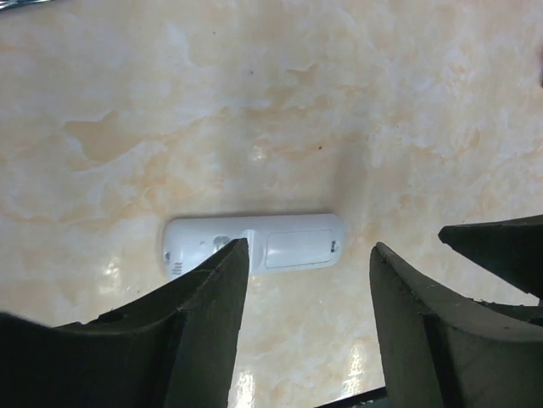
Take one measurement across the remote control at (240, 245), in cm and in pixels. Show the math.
Physical size ≈ 14.2 cm
Edges: (163, 249), (344, 241)
Size in the image = √((344 − 163)² + (249 − 241)²) = 181 px
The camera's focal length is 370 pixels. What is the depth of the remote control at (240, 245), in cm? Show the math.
Distance from the camera = focal length × physical size ÷ size in the image = 370 × 14.2 ÷ 181 = 29.0 cm
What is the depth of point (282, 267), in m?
0.28
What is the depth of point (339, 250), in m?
0.31
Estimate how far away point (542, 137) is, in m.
0.45
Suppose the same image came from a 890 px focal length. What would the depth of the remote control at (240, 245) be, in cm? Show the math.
Distance from the camera = focal length × physical size ÷ size in the image = 890 × 14.2 ÷ 181 = 69.8 cm
